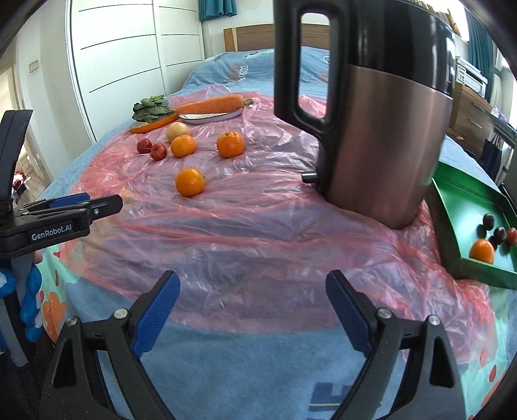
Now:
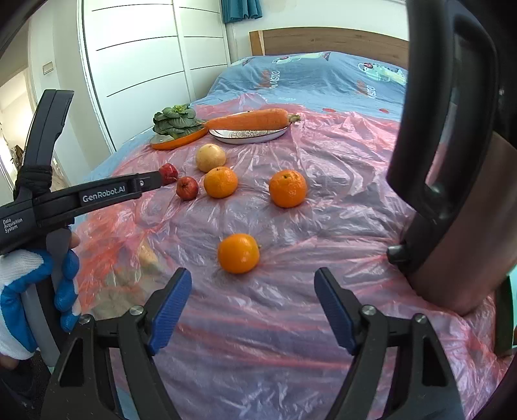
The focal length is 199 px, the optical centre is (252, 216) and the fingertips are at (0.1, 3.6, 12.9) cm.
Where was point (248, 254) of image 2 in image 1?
[195, 179]
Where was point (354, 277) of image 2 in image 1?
[272, 189]
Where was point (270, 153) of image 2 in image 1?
[223, 126]
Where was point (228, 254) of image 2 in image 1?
[182, 179]
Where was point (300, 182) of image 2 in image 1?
[238, 138]
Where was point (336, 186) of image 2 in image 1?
[269, 141]
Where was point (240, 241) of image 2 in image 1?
[190, 171]
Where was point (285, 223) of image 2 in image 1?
[226, 164]
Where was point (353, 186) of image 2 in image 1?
[281, 139]
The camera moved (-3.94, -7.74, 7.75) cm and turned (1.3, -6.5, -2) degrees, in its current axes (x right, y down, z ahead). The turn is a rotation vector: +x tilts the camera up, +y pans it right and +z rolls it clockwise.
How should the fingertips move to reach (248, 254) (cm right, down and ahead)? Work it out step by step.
Same point in image 1: (195, 179)
Lens distortion: small
Without the rotation = (195, 179) rotated by (-1.3, 6.5, 2) degrees = (220, 183)
Shift in y = 183 - 254 = -71 px
Pixels from centre = 183 - 216 = -33 px
Depth = (focal length * move down - pixels from centre * move ahead) / shift = (199 * (-7.74) - (-33) * 7.75) / (-71) = (-1540.26 - (-255.75)) / (-71) = -1284.51 / (-71) = 18.1 cm
Right of the camera = (x - centre x) * depth / focal length = (248 - 252) * 18.1 / 199 = -0.4 cm
Down from the camera = (y - centre y) * depth / focal length = (254 - 216) * 18.1 / 199 = 3.5 cm
From the fingertips = (right, down, depth) - fingertips = (-0.4, 3.5, 18.1) - (0.1, 3.6, 12.9) = (-0.5, -0.1, 5.2) cm
Would the fingertips close on that exact spot? no
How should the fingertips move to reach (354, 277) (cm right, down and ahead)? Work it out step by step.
Same point in image 1: (272, 189)
Lens distortion: too large to triangulate
Estimated depth ~ 15.1 cm
Right of the camera ~ 8.9 cm
Down from the camera ~ 5.3 cm
From the fingertips = (right, down, depth) - fingertips = (8.9, 5.3, 15.1) - (0.1, 3.6, 12.9) = (8.8, 1.7, 2.2) cm
Would the fingertips close on that exact spot? no
